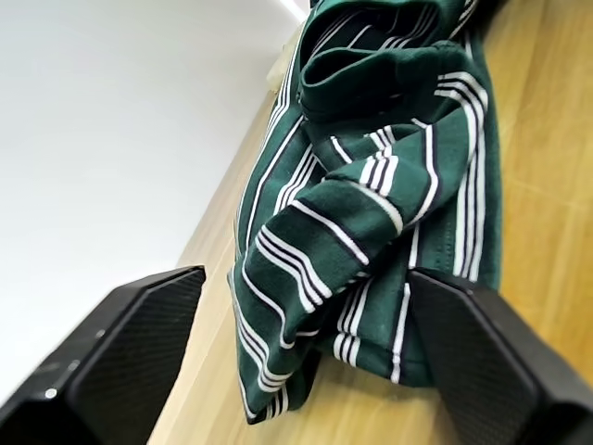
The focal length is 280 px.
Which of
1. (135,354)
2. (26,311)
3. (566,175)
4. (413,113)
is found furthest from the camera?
(26,311)

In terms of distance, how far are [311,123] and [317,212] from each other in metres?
0.075

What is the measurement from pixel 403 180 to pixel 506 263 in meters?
0.043

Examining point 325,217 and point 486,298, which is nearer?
point 486,298

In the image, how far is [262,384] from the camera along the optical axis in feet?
0.403

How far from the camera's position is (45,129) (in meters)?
0.514

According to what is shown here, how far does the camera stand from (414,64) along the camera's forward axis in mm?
120

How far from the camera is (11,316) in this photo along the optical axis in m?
0.486

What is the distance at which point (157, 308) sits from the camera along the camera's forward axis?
0.230 feet

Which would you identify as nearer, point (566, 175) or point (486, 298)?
point (486, 298)

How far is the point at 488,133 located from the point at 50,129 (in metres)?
0.695

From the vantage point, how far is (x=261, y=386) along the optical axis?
0.404 feet

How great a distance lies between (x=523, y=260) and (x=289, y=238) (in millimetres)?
78

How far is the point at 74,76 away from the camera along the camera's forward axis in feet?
1.771

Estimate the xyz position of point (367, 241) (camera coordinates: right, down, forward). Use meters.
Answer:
(0.024, 0.000, 0.098)

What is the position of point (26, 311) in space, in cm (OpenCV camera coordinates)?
(-49.1, 12.6, 49.8)

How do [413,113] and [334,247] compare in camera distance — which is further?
[413,113]

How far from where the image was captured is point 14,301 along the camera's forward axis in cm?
48.9

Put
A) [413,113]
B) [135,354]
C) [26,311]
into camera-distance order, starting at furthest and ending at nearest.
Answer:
[26,311] → [413,113] → [135,354]

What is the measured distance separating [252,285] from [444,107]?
113 mm

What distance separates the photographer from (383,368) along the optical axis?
98 millimetres

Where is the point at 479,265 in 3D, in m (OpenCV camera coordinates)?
(0.060, 0.008, 0.094)

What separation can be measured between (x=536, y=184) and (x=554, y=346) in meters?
0.054
